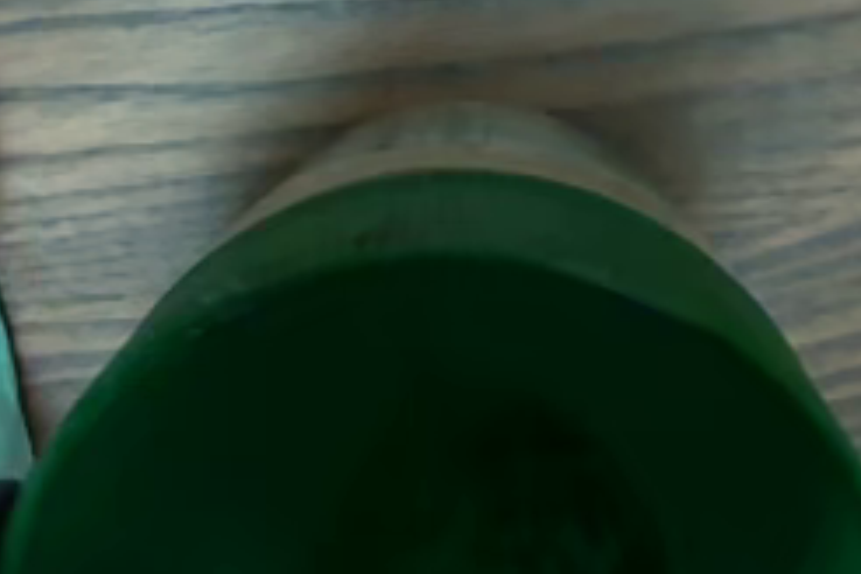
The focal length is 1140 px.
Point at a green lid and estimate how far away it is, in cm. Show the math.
Position in the image: (446, 512)
Edge pixels: (40, 467), (859, 467)
Size in pixels = 859 - 40 = 819 px
True size ≈ 5.2 cm
Depth = focal length · true size / size in pixels = 1140 · 5.2 / 819 = 7.2 cm
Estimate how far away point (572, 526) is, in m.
0.072
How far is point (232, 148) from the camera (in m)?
0.157
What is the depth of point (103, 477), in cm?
7.2
